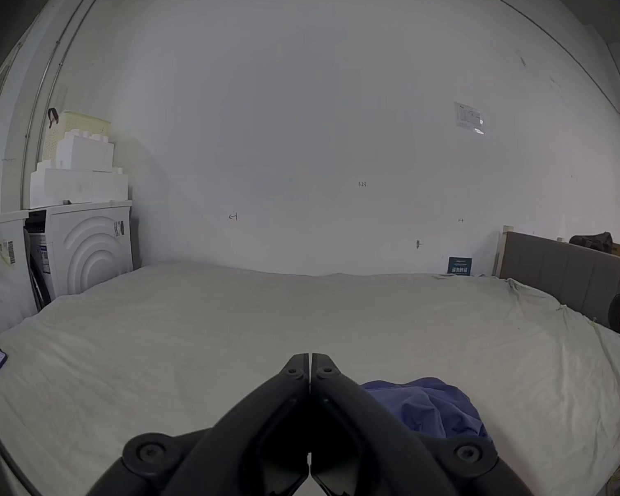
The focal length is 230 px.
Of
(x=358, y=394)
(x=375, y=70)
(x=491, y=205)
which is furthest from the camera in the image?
(x=491, y=205)

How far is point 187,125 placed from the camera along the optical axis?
3.455ft

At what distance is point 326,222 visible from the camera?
3.752 ft

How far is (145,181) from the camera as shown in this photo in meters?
1.103

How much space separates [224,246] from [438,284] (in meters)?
1.073

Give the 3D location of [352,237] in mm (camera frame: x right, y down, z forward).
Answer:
(214, -54, 1155)

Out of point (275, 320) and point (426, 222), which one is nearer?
point (275, 320)

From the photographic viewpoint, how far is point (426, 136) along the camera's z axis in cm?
106.5

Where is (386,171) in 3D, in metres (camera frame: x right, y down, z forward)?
(0.384, -0.387, 1.102)

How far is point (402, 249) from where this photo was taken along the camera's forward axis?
1166mm

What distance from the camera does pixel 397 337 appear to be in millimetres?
548

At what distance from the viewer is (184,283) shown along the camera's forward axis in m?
0.817

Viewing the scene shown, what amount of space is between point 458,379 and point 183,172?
1.411 m

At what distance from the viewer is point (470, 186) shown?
43.55 inches

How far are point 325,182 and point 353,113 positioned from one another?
1.299 feet

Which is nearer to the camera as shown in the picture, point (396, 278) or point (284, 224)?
point (396, 278)

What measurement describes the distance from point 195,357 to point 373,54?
1.550m

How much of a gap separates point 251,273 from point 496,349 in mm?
999

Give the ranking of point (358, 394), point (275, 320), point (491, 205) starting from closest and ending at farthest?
point (358, 394) < point (275, 320) < point (491, 205)

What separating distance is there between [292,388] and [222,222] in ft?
3.836

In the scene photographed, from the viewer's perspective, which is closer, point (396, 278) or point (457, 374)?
point (457, 374)

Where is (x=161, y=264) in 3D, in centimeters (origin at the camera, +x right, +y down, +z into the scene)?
(-75.0, 7.9, 102.5)

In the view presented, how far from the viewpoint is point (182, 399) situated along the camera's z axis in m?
0.298
